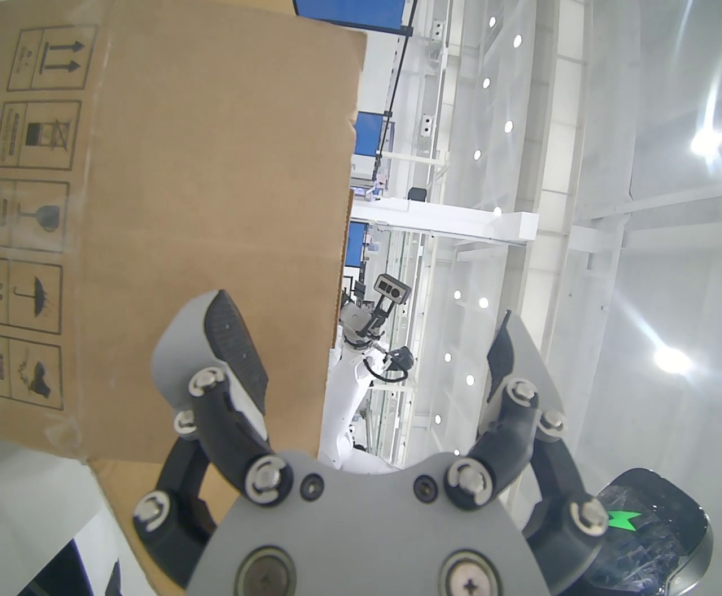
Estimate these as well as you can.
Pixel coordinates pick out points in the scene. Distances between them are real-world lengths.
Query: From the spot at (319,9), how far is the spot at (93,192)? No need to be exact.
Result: 3.1m
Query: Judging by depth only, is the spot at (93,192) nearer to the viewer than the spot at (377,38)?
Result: Yep
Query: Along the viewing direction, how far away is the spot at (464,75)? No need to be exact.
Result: 5.9m
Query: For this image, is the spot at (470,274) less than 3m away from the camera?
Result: Nope
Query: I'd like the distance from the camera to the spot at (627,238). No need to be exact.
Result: 3.7m
